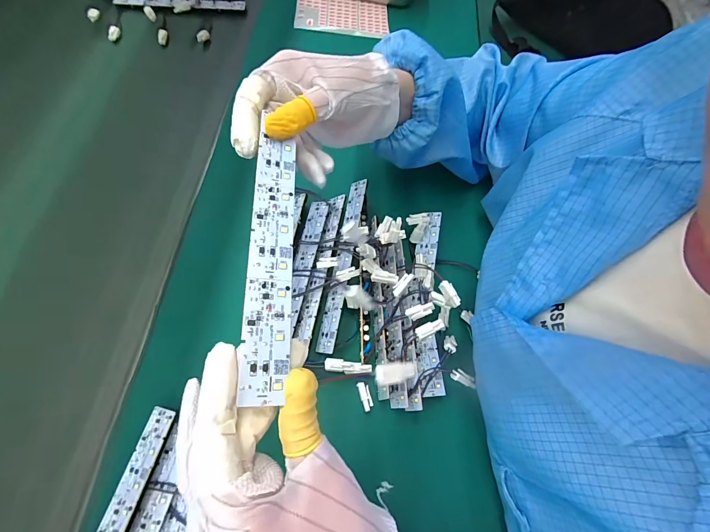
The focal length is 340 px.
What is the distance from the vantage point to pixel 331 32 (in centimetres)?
54.4

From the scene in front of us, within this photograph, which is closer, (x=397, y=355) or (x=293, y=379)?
(x=293, y=379)

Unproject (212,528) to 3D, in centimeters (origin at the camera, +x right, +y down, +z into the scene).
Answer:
(-5.3, 9.8, 12.7)

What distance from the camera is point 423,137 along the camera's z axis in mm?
318

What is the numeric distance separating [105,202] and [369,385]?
387mm

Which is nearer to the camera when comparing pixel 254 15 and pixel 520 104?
pixel 520 104

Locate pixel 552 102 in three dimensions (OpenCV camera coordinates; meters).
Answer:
(0.182, -0.151, 0.314)

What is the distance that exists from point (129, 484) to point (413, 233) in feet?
1.113

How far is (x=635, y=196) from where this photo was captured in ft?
0.634

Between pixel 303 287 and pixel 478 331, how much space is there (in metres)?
0.172

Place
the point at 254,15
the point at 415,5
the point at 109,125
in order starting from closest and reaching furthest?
the point at 109,125, the point at 254,15, the point at 415,5

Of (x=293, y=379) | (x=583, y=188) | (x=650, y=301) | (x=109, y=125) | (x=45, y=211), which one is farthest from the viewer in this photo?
(x=109, y=125)

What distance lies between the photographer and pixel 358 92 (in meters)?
0.248

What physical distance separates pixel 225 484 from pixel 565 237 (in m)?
0.234

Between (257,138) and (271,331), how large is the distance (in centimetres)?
13.2

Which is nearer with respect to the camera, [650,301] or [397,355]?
[650,301]

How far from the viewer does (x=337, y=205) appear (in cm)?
39.4

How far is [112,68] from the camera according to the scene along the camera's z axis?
468mm

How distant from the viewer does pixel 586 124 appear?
0.246 metres

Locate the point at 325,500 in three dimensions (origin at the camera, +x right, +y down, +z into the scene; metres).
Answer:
(-0.013, 0.102, 0.148)

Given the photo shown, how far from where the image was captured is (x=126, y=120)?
1.486 feet

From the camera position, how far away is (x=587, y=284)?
0.216 m

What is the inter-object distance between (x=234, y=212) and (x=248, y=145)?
16.8 cm
